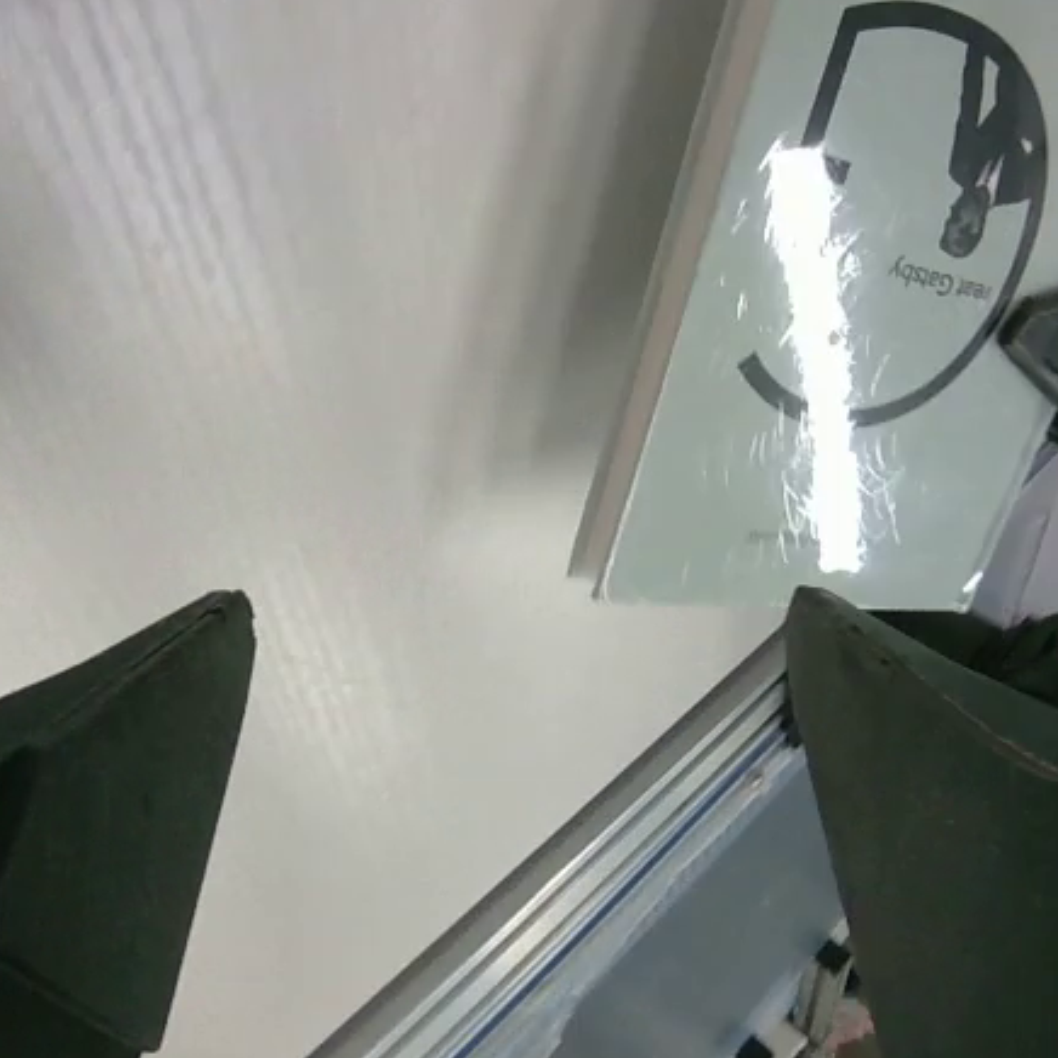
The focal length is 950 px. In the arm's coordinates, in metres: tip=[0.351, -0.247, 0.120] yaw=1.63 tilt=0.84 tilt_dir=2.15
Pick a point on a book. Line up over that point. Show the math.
Book: pixel (947, 95)
Where the gripper would land: (223, 434)
Error right in the picture ≈ 0.167 m
Error up in the picture ≈ 0.063 m
Picture right, in the arm's axes = (cos(yaw), sin(yaw)) = (cos(1.63), sin(1.63)) = (-0.059, 0.998)
Picture up, in the arm's axes = (-sin(yaw), cos(yaw)) = (-0.998, -0.059)
Move = error right × picture right + error up × picture up = 0.167 × (-0.059, 0.998) + 0.063 × (-0.998, -0.059) = (-0.073, 0.163) m
Goal = tip + move = (0.351, -0.247) + (-0.073, 0.163) = (0.278, -0.084) m
Distance to move = √((-0.073)² + 0.163²) = 0.179 m
Lined up already (within 0.02 m)? 0.179 ≥ 0.02, so no
